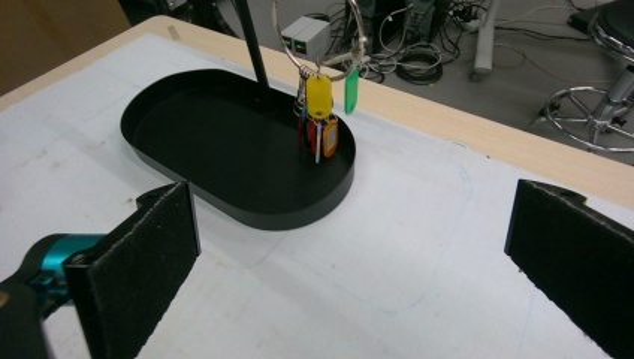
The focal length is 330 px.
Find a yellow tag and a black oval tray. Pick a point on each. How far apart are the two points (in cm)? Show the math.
Yellow tag: pixel (317, 83), depth: about 28.4 cm
Black oval tray: pixel (214, 138), depth: about 39.1 cm
Offset in the image plane: about 12.8 cm
Depth offset = 39.1 - 28.4 = 10.7 cm
Distance = sqrt(offset in the image plane^2 + depth offset^2) = sqrt(12.8^2 + 10.7^2) = 16.7 cm
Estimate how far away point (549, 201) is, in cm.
7.8
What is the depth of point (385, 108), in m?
0.432
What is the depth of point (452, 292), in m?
0.261
